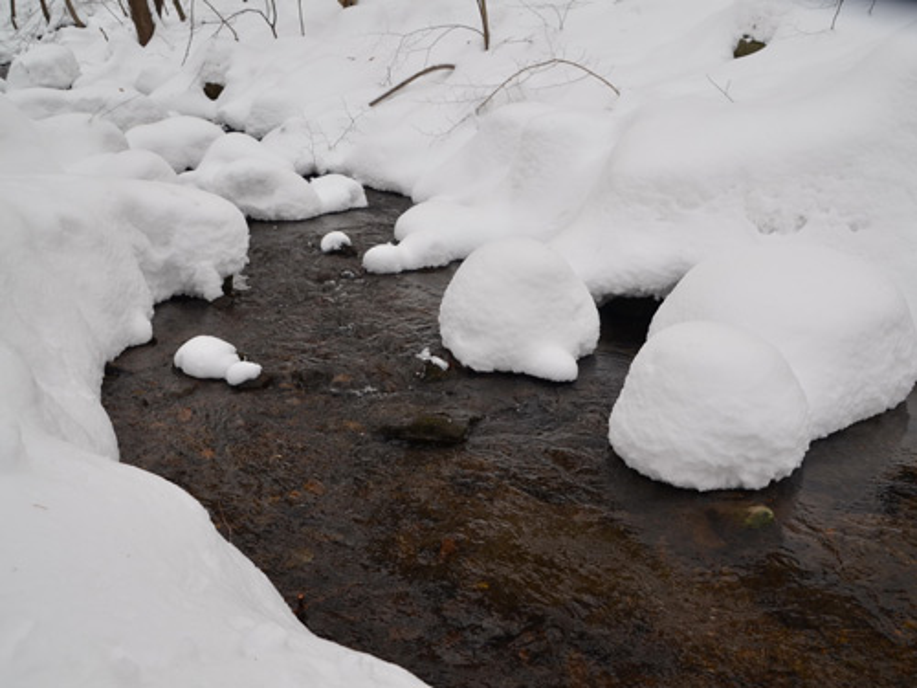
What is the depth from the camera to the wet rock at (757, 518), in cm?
436.7
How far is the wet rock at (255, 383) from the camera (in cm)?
573.8
